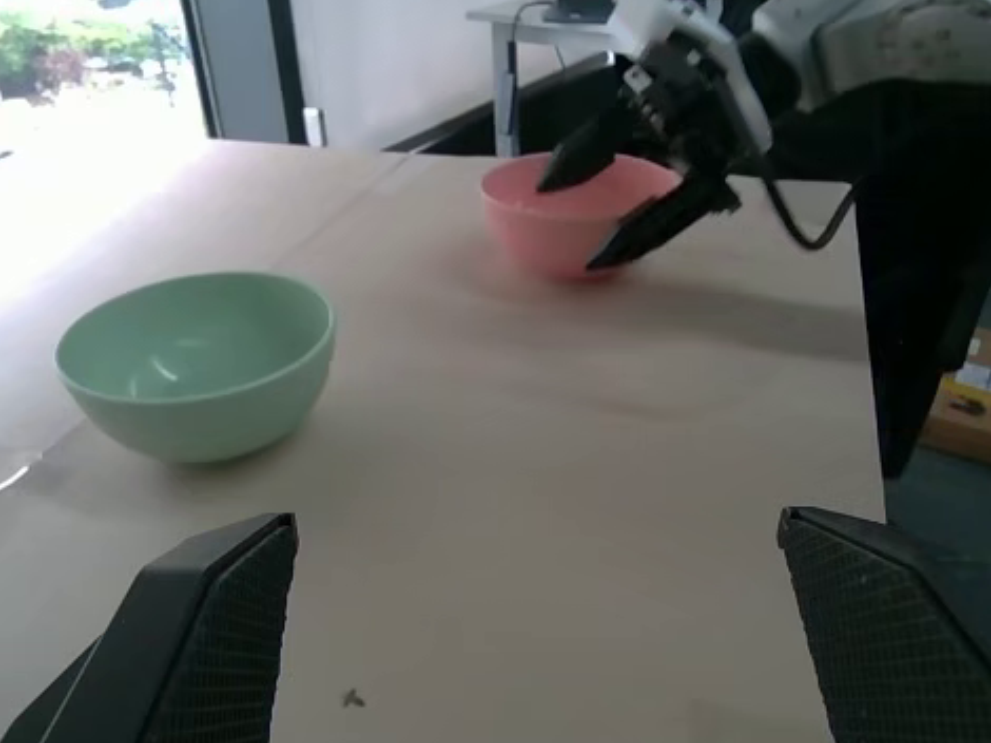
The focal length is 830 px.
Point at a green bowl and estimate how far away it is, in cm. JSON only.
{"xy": [197, 364], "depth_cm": 43.4}
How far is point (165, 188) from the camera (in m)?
0.747
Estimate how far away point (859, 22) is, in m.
0.388
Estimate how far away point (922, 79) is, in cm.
40.5
